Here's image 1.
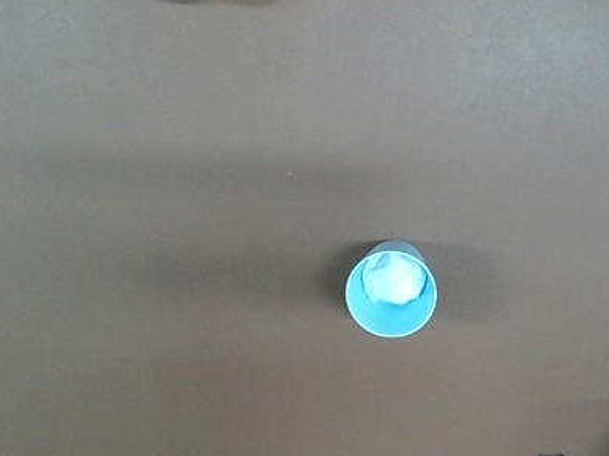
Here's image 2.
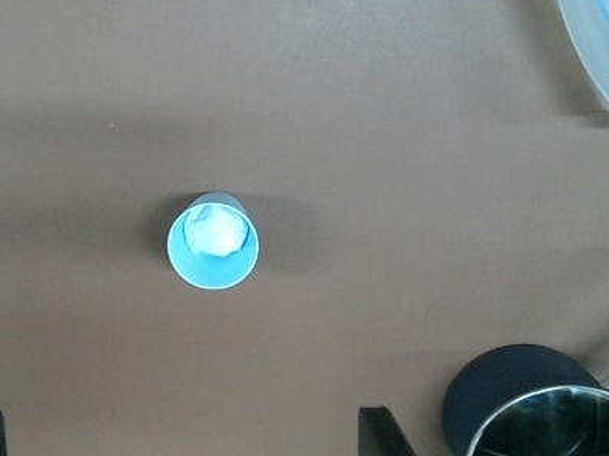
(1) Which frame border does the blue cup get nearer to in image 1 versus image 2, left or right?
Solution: right
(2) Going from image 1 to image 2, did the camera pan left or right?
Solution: right
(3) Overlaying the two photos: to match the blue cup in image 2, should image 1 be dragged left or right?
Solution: left
